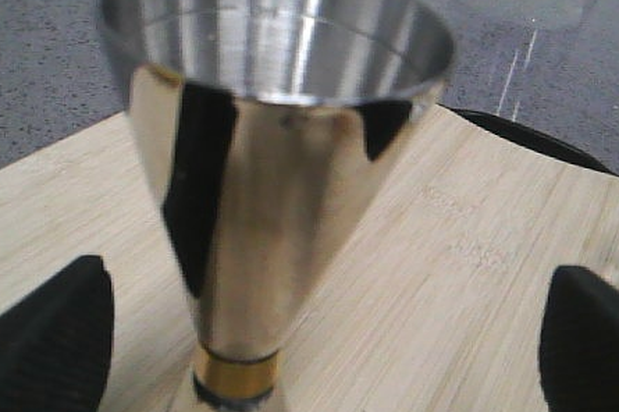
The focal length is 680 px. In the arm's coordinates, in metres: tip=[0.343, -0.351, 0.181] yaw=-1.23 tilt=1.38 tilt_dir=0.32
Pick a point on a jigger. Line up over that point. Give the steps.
Jigger: at (276, 77)
Spot straight below the gripper: (332, 308)
Error right in the picture ≈ -0.013 m
Error up in the picture ≈ 0.010 m
Picture right, in the arm's axes = (cos(yaw), sin(yaw)) = (cos(-1.23), sin(-1.23)) = (0.334, -0.942)
Picture up, in the arm's axes = (-sin(yaw), cos(yaw)) = (0.942, 0.334)
Move = error right × picture right + error up × picture up = -0.013 × (0.334, -0.942) + 0.010 × (0.942, 0.334) = (0.005, 0.016) m
New position = tip + move = (0.343, -0.351) + (0.005, 0.016) = (0.348, -0.335) m
Distance to move = √(0.005² + 0.016²) = 0.017 m
Lined up already (within 0.02 m)? 0.017 < 0.02, so yes
